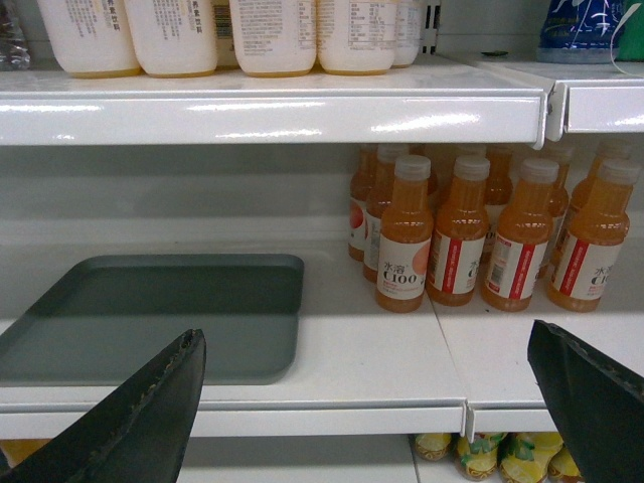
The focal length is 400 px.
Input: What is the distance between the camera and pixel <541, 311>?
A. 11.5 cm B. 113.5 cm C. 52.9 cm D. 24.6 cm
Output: C.
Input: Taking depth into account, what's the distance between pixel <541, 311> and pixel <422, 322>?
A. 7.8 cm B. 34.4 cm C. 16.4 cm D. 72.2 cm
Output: C.
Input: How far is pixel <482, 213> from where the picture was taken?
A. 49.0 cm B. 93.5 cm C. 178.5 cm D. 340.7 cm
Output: A.
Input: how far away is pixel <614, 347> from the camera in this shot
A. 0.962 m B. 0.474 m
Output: B.
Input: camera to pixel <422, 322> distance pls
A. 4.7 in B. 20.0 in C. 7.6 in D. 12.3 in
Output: B.
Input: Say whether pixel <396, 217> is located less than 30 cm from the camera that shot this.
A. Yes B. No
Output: B.
